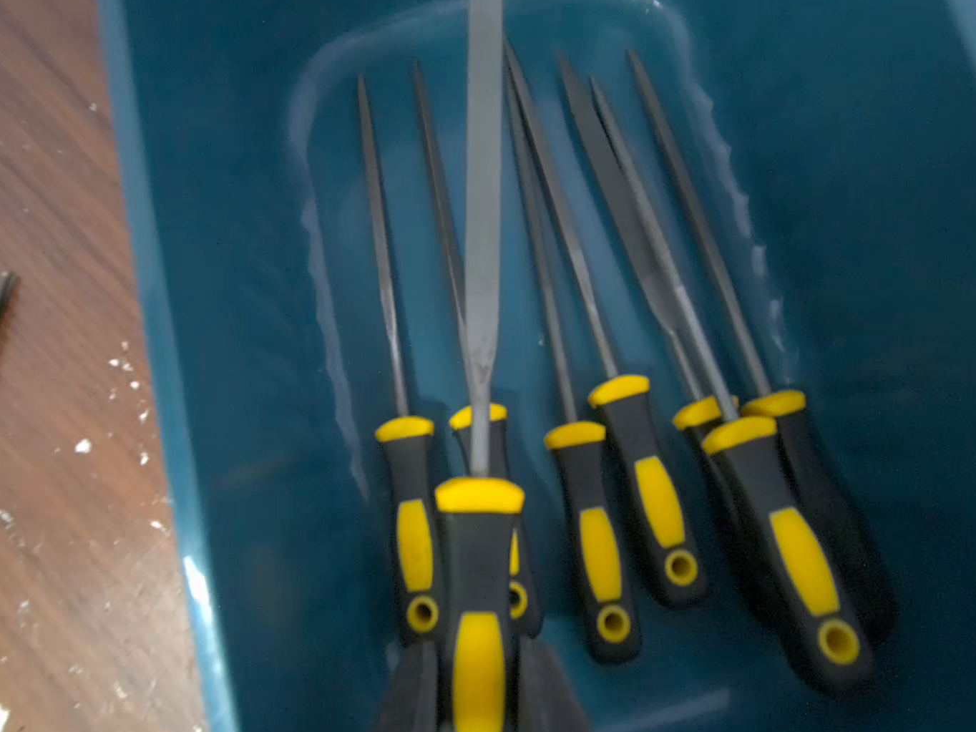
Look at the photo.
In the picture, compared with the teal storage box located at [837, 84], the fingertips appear lower.
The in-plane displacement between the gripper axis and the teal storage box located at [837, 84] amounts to 8 cm to the right and 10 cm up.
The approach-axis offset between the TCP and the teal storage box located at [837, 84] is 7 cm.
